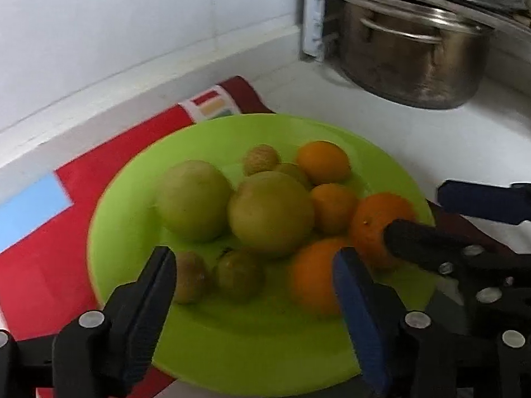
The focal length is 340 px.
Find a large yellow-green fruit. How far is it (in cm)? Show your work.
Location: (269, 211)
Edge pixels: (235, 192), (308, 235)
Apparent span = √((308 − 235)² + (235 − 192)²) = 85 px
True span ≈ 4.6 cm
Depth = focal length × true span / apparent span = 340 × 4.6 / 85 = 18.4 cm
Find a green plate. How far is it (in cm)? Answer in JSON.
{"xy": [265, 347], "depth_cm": 15.3}
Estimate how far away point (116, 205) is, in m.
0.22
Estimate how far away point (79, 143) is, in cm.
25.8
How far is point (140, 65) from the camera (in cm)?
29.0
